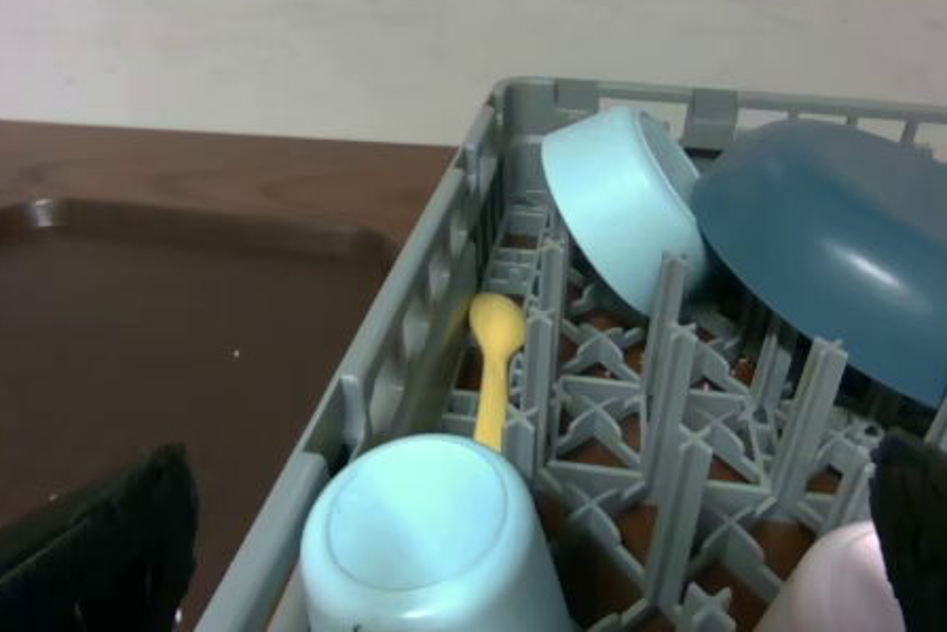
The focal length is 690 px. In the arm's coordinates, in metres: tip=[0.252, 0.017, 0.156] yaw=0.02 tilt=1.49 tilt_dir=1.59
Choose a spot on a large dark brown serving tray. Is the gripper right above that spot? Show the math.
Large dark brown serving tray: pixel (87, 332)
Spot straight below the gripper: below the picture
Error right in the picture ~ -0.241 m
Error up in the picture ~ 0.239 m
Picture right, in the arm's axes = (cos(yaw), sin(yaw)) = (cos(0.02), sin(0.02)) = (1.000, 0.020)
Picture up, in the arm's axes = (-sin(yaw), cos(yaw)) = (-0.020, 1.000)
Move = error right * picture right + error up * picture up = -0.241 * (1.000, 0.020) + 0.239 * (-0.020, 1.000) = (-0.246, 0.234) m
New position = tip + move = (0.252, 0.017) + (-0.246, 0.234) = (0.006, 0.251) m
Length of the move = sqrt((-0.246)**2 + 0.234**2) = 0.340 m
Lined up (within 0.02 m)? 0.340 >= 0.02, so no
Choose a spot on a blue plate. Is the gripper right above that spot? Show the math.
Blue plate: pixel (903, 265)
Spot straight below the gripper: below the picture
Error right in the picture ~ 0.147 m
Error up in the picture ~ 0.164 m
Picture right, in the arm's axes = (cos(yaw), sin(yaw)) = (cos(0.02), sin(0.02)) = (1.000, 0.020)
Picture up, in the arm's axes = (-sin(yaw), cos(yaw)) = (-0.020, 1.000)
Move = error right * picture right + error up * picture up = 0.147 * (1.000, 0.020) + 0.164 * (-0.020, 1.000) = (0.144, 0.167) m
New position = tip + move = (0.252, 0.017) + (0.144, 0.167) = (0.396, 0.184) m
Length of the move = sqrt(0.144**2 + 0.167**2) = 0.221 m
Lined up (within 0.02 m)? 0.221 >= 0.02, so no
